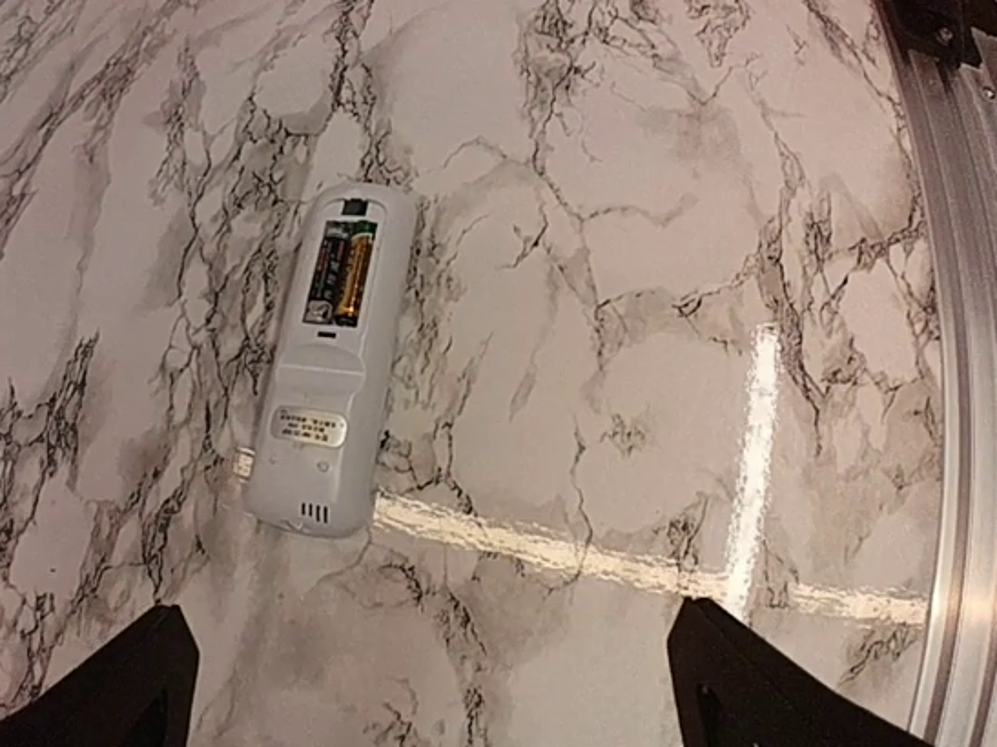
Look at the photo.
am i left of the battery near (350,296)
Answer yes or no.
No
Still short of the battery near (350,296) after the jaws advance 40cm straight ahead? Answer yes or no.
No
